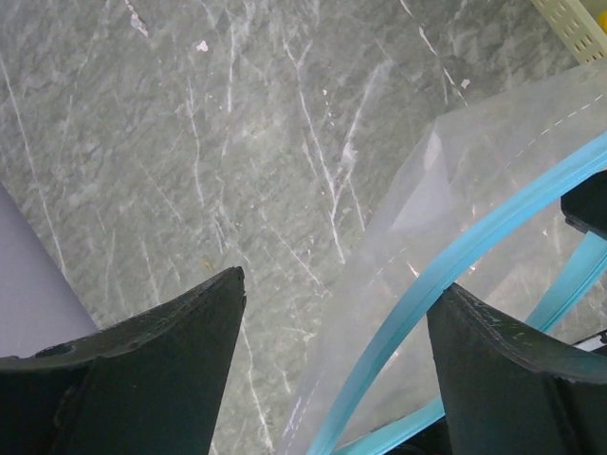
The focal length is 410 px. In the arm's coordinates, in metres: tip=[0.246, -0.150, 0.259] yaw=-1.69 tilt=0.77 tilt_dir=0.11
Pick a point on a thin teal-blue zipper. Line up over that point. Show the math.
Thin teal-blue zipper: at (480, 246)
Going straight down, the gripper lands at: (400, 211)
Offset right in the image ≈ 0.049 m
Offset up in the image ≈ 0.016 m (measured parallel to the ground, though from here the point appears below the landing spot)
Image right, in the arm's axes = (cos(yaw), sin(yaw)) = (cos(-1.69), sin(-1.69)) = (-0.119, -0.993)
Image up, in the arm's axes = (-sin(yaw), cos(yaw)) = (0.993, -0.119)
Move = offset right × image right + offset up × image up = 0.049 × (-0.119, -0.993) + 0.016 × (0.993, -0.119) = (0.010, -0.051) m
Target = tip + move = (0.246, -0.150) + (0.010, -0.051) = (0.256, -0.201) m
Length of the move = √(0.010² + (-0.051)²) = 0.052 m
Lined up to begin with (within 0.02 m)? 0.052 ≥ 0.02, so no
